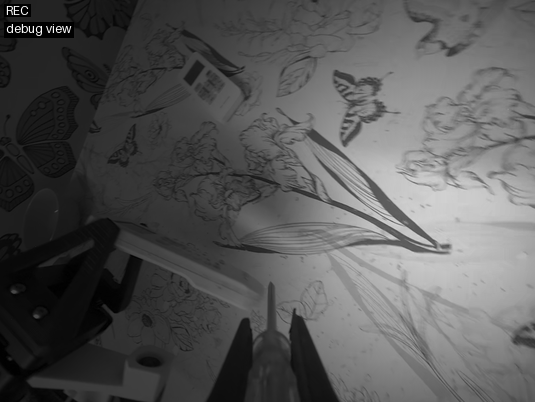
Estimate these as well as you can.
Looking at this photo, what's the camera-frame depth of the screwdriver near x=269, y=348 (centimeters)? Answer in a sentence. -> Its depth is about 7.6 cm.
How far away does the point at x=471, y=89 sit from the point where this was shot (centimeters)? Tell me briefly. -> Close to 24.0 cm.
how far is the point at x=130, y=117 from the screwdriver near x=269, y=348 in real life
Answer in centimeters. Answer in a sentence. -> My estimate is 50.3 cm.
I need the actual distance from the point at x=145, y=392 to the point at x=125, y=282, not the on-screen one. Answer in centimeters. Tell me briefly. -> Best guess: 9.0 cm.
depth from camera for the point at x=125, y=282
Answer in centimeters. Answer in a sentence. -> I'd estimate 23.0 cm.
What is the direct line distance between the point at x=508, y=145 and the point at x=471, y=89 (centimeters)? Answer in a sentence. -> I'd say 6.4 cm.
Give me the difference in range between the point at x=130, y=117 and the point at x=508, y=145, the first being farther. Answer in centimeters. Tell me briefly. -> 23.8 cm, approximately.
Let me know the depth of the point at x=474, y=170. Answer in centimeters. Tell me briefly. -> 22.9 cm, roughly.
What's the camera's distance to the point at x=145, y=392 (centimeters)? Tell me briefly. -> 17.9 cm, roughly.
